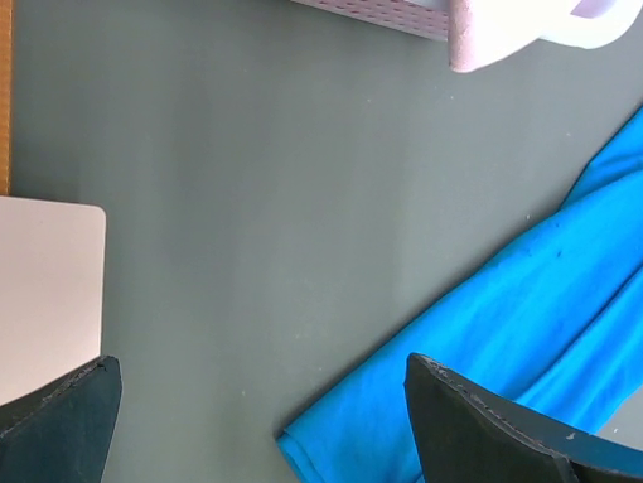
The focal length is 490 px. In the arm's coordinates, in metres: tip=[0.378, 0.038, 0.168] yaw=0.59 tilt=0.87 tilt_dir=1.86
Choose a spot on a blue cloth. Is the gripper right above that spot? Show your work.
Blue cloth: pixel (549, 327)
Going straight down, the gripper lands at: (179, 323)
Error right in the image ≈ 0.284 m
Error up in the image ≈ -0.013 m
Image right, in the arm's axes = (cos(yaw), sin(yaw)) = (cos(0.59), sin(0.59)) = (0.831, 0.556)
Image up, in the arm's axes = (-sin(yaw), cos(yaw)) = (-0.556, 0.831)
Move = error right × image right + error up × image up = 0.284 × (0.831, 0.556) + (-0.013) × (-0.556, 0.831) = (0.243, 0.147) m
Target = tip + move = (0.378, 0.038) + (0.243, 0.147) = (0.621, 0.185) m
Distance to move = √(0.243² + 0.147²) = 0.284 m
Lined up (within 0.02 m)? 0.284 ≥ 0.02, so no
